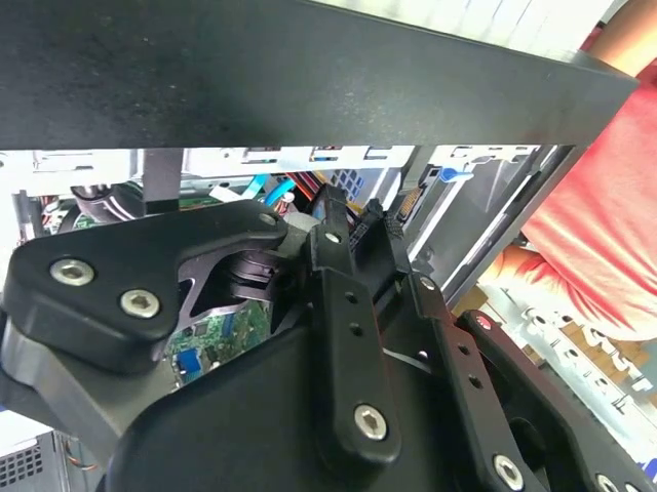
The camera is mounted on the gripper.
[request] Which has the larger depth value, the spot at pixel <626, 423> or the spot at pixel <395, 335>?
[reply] The spot at pixel <626, 423>
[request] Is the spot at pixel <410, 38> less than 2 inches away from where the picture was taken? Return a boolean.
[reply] False
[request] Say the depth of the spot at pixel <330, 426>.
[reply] Approximately 2.5 inches
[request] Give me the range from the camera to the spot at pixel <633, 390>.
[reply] Approximately 93.9 inches
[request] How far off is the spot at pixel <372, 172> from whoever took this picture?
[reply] Approximately 8.4 inches
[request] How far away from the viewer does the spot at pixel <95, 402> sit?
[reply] Approximately 2.5 inches
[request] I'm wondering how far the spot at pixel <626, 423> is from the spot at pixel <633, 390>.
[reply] Approximately 9.6 inches
